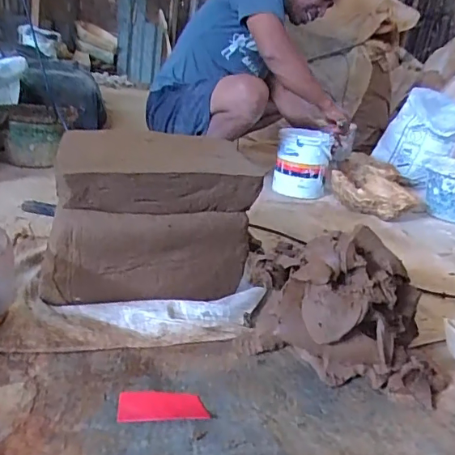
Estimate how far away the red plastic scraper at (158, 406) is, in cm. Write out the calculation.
Edge pixels: (116, 416), (209, 413)
Real span ~ 11.9 cm
Apparent span = sqrt((209 - 116)**2 + (416 - 413)**2) = 93 px
Focal length ~ 480 px
Distance from the camera = focal length * real span / apparent span = 480 * 11.9 / 93 = 61.4 cm
